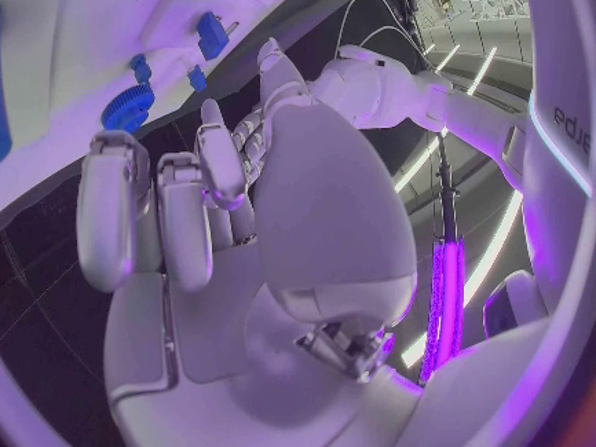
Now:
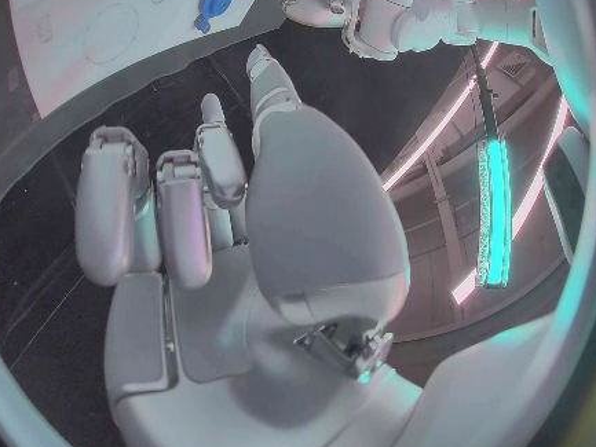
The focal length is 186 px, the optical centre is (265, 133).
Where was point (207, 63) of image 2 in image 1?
hidden
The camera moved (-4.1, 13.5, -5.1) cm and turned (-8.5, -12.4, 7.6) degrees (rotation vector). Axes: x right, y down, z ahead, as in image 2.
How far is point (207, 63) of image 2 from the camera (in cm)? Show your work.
Match in image 1: hidden, so can't triangulate
Depth by eye ≈ 92.6 cm
